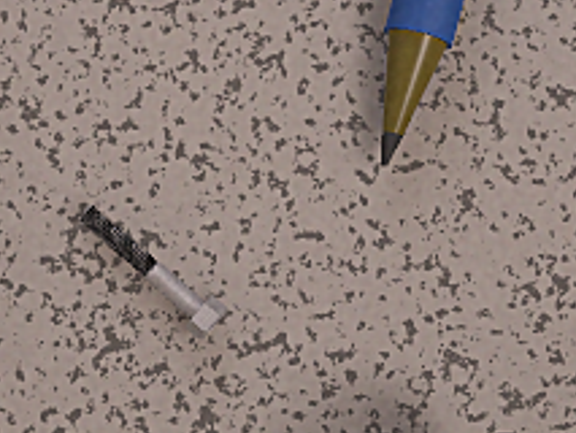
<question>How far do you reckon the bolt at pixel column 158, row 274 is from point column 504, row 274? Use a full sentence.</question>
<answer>Going straight from the bolt at pixel column 158, row 274 to point column 504, row 274 covers 8.8 centimetres.</answer>
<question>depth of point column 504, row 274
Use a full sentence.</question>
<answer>The estimated depth of point column 504, row 274 from the camera is 35.3 centimetres.</answer>
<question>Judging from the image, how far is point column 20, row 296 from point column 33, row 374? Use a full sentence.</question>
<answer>Measured in 3D, the distance from point column 20, row 296 to point column 33, row 374 is 2.1 centimetres.</answer>
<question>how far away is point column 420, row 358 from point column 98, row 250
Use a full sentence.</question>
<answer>Point column 420, row 358 lies at a distance from point column 98, row 250 of about 8.7 centimetres.</answer>
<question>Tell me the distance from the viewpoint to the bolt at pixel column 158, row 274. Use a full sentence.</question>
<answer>From the lens, the bolt at pixel column 158, row 274 is about 34.5 centimetres away.</answer>
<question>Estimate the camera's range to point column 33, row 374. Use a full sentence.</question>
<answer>The z-distance from the camera to point column 33, row 374 is 35.1 centimetres.</answer>
